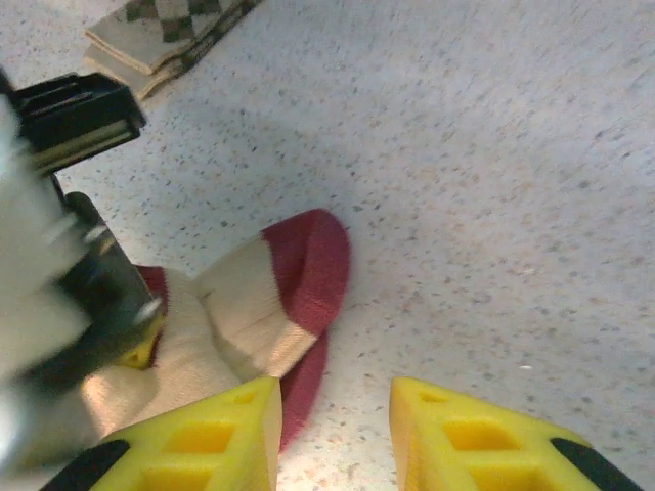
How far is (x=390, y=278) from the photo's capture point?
18.9 cm

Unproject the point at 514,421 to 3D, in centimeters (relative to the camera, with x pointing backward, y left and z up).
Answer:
(-6.8, -3.2, -3.0)

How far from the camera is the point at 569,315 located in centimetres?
17.2

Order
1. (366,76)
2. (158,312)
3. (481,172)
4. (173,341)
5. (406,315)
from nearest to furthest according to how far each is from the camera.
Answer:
(158,312)
(173,341)
(406,315)
(481,172)
(366,76)

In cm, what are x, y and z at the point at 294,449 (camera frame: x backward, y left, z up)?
(-16.7, 1.5, -8.4)

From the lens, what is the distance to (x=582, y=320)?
17.0cm

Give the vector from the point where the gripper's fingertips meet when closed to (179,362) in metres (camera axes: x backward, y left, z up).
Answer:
(-0.061, 0.059, -0.009)

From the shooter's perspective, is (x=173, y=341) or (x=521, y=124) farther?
(x=521, y=124)

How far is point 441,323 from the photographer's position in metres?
0.178

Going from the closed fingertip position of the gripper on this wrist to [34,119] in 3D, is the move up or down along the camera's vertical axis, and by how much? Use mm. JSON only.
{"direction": "up", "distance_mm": 65}

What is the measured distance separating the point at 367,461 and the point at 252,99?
0.205m

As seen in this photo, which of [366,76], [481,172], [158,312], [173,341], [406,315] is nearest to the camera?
[158,312]

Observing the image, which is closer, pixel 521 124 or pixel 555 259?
pixel 555 259

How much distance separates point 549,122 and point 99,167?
257 mm

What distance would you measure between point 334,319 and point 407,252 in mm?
48

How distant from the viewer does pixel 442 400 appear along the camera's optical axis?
0.252 feet

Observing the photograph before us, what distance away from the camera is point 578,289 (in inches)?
6.89

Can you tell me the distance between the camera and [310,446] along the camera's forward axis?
0.166 meters

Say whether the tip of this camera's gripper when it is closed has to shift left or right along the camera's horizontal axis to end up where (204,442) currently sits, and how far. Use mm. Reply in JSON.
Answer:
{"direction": "left", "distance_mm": 24}

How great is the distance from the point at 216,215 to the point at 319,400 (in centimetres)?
11.0

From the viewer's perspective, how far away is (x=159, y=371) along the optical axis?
0.149 metres

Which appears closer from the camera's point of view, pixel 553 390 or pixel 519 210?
pixel 553 390

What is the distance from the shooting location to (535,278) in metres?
0.180

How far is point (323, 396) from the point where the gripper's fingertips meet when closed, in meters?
0.085

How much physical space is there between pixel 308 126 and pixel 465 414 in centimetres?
19.2

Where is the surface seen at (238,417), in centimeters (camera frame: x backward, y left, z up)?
(-7.1, 1.6, -3.0)

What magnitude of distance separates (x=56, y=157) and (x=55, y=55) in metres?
0.259
